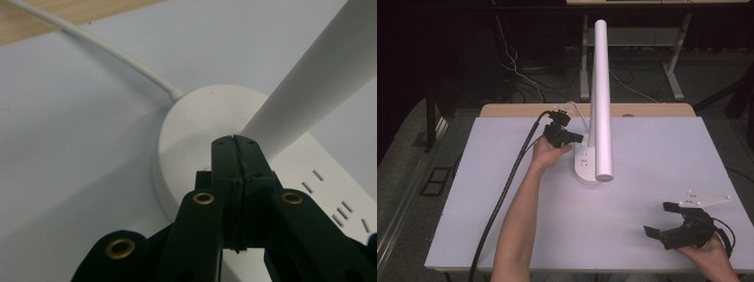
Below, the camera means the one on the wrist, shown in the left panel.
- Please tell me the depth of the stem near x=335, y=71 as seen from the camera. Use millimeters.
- Roughly 74mm.
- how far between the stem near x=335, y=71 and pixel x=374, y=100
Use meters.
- approx 0.225m
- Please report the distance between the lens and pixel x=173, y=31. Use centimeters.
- Estimated at 22.0cm.
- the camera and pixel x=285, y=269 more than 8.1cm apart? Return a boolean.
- False
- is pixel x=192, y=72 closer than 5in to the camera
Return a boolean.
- False
